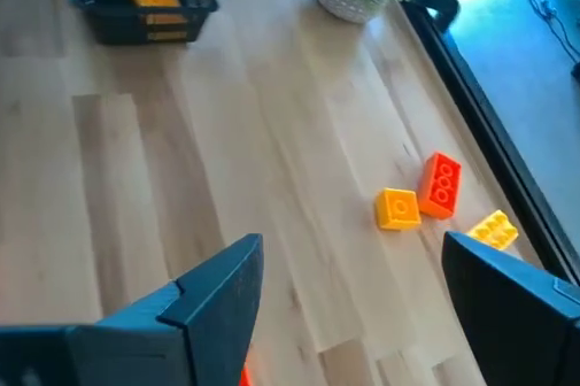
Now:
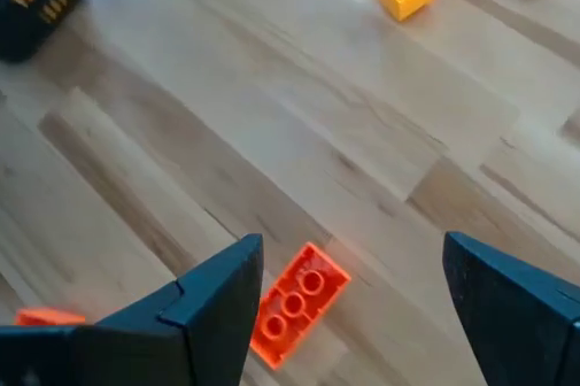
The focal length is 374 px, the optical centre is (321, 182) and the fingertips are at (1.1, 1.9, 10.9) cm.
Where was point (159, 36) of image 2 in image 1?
[221, 110]
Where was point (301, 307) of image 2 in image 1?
out of view
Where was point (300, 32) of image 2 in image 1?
[317, 189]
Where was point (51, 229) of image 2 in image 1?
[12, 184]
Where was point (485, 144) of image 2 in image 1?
[389, 348]
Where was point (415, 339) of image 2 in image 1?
out of view
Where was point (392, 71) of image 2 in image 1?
[358, 256]
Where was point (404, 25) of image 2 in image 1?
[380, 231]
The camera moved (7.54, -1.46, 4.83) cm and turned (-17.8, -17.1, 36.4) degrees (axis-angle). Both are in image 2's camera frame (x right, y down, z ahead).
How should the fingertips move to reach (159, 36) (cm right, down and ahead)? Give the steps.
Same point in image 1: (221, 110)
Lens distortion: small
Corrected for the turn = (221, 110) rotated by (17.8, 17.1, -36.4) degrees = (264, 37)
Parallax in x = 264 − 159 = 105 px
Pixels from centre = 264 − 321 = -57 px
Depth = (focal length × move right − pixels from centre × move ahead) ÷ parallax = (374 × 7.54 − (-57) × 4.83) ÷ 105 = (2819.96 − (-275.31)) ÷ 105 = 3095.27 ÷ 105 = 29.5 cm
Right of the camera ≈ -13.0 cm
Down from the camera ≈ -11.7 cm
From the fingertips = (right, down, depth) − fingertips = (-13.0, -11.7, 29.5) − (1.1, 1.9, 10.9) = (-14.1, -13.6, 18.6) cm
If I closed now, would that point be between the fingertips? no
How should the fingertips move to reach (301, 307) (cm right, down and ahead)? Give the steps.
Same point in image 1: out of view, so can't triangulate
Estimated depth ≈ 20.7 cm
Right of the camera = (x − centre x) × depth ÷ focal length = (301 − 321) × 20.7 ÷ 374 = -1.1 cm
Down from the camera = (y − centre y) × depth ÷ focal length = (307 − 182) × 20.7 ÷ 374 = 6.9 cm
From the fingertips = (right, down, depth) − fingertips = (-1.1, 6.9, 20.7) − (1.1, 1.9, 10.9) = (-2.2, 5.0, 9.8) cm
If I closed now, would that point be between the fingertips? no
